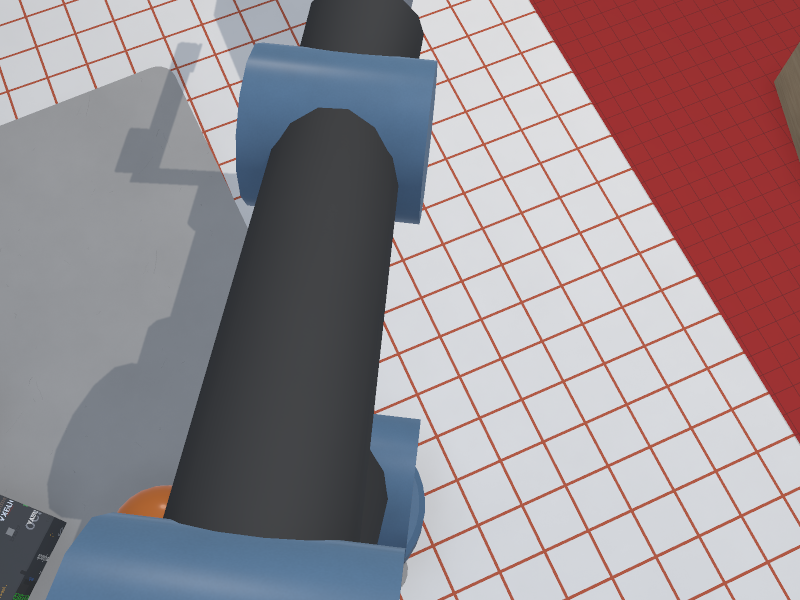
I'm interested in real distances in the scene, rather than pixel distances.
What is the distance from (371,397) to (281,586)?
0.104 meters

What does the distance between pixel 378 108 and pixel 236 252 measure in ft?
1.044

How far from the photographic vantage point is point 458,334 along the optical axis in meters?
0.699

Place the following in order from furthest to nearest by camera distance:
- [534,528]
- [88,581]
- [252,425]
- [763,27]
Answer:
[763,27]
[534,528]
[252,425]
[88,581]

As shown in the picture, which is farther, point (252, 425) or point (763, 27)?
point (763, 27)

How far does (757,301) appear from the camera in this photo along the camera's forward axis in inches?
67.12

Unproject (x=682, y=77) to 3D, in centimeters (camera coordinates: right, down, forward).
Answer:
(57.5, -45.3, 188.8)

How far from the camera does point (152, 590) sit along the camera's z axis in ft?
0.783

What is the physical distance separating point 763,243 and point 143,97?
1.328 metres

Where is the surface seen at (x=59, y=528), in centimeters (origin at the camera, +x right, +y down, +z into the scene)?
(-23.3, 15.6, 63.4)

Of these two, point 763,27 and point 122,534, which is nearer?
point 122,534

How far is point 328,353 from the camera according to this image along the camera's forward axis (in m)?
0.321

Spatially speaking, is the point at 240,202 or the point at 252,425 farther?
the point at 240,202

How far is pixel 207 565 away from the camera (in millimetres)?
246

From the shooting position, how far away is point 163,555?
9.77 inches

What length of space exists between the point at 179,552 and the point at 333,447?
0.064 m

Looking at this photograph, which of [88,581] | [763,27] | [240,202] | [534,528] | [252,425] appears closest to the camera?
[88,581]

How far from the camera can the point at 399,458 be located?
0.507m

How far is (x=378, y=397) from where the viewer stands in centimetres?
68.0

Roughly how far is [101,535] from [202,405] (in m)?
0.068

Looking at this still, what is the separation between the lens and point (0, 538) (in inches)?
24.13

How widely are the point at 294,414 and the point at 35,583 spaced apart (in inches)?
16.62

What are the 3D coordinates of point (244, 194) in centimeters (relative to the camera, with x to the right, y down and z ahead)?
(-7.7, -5.2, 45.7)
